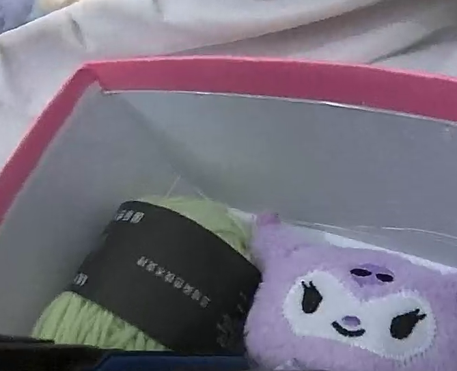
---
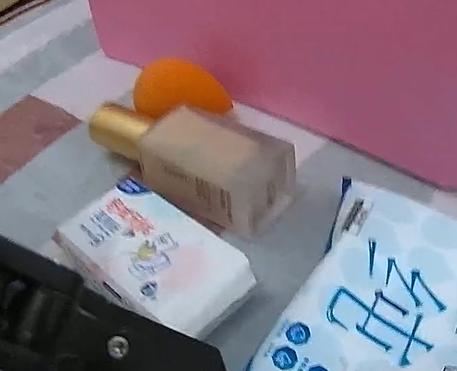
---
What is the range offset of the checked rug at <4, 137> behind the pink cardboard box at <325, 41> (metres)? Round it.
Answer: 0.08 m
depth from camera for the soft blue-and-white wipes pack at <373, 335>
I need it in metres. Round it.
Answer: 0.16 m
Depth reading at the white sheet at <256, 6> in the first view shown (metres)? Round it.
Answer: 0.21 m
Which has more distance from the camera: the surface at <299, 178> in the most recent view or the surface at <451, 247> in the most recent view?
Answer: the surface at <299, 178> in the most recent view
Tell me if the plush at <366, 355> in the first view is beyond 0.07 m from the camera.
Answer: yes
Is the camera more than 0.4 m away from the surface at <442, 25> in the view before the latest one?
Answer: no
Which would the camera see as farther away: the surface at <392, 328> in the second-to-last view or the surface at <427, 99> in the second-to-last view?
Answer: the surface at <392, 328> in the second-to-last view
